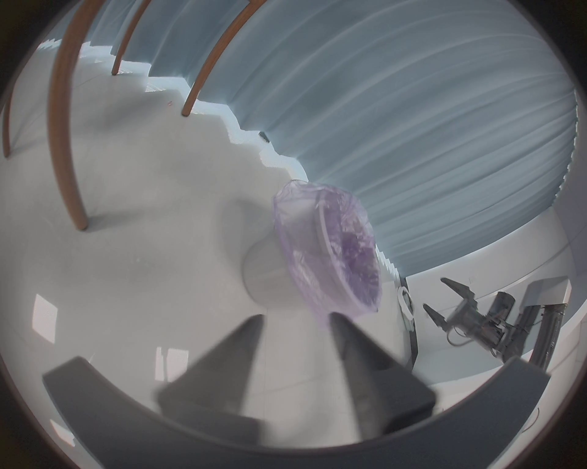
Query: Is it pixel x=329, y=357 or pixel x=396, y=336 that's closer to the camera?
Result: pixel x=329, y=357
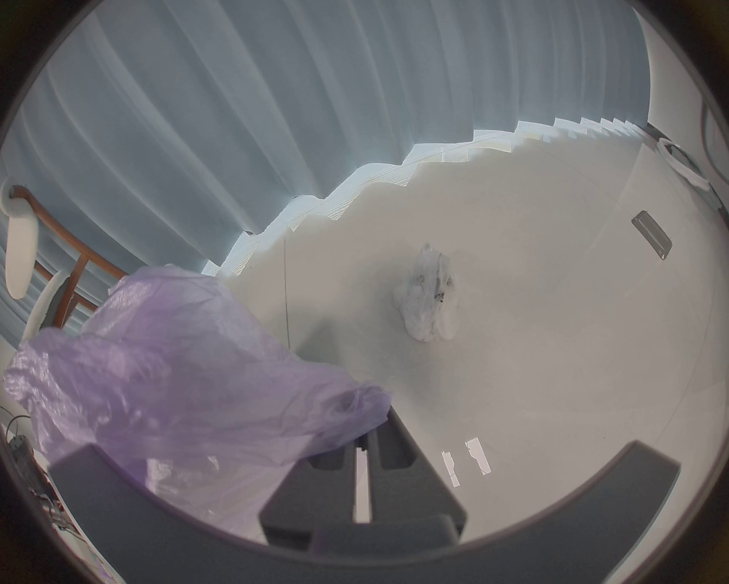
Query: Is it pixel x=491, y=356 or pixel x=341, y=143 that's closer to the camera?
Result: pixel x=491, y=356
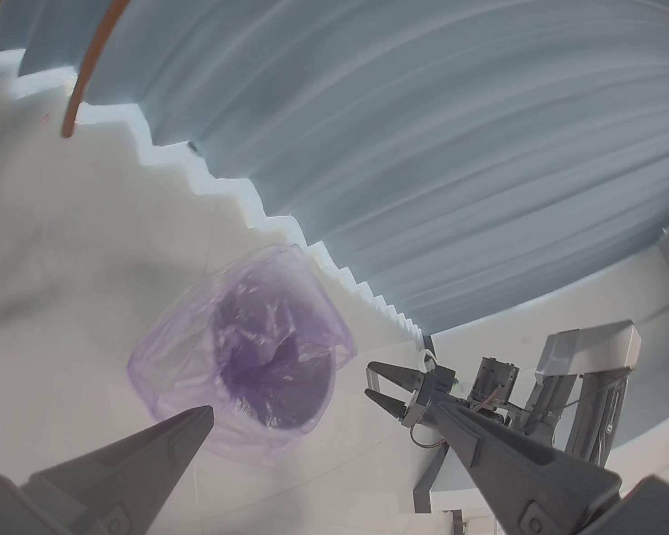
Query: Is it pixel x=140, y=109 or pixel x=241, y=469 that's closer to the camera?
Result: pixel x=241, y=469
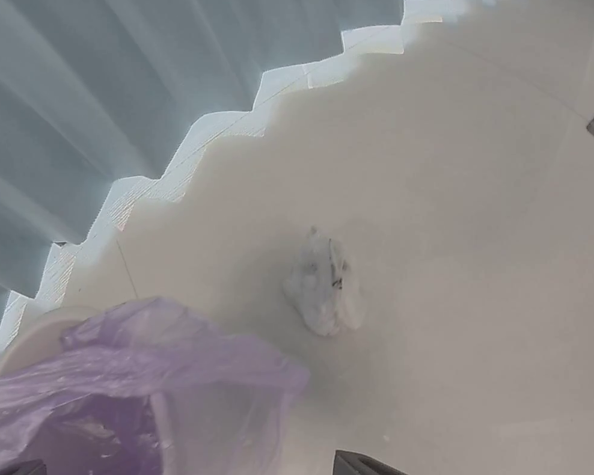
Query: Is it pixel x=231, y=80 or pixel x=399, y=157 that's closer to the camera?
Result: pixel x=399, y=157
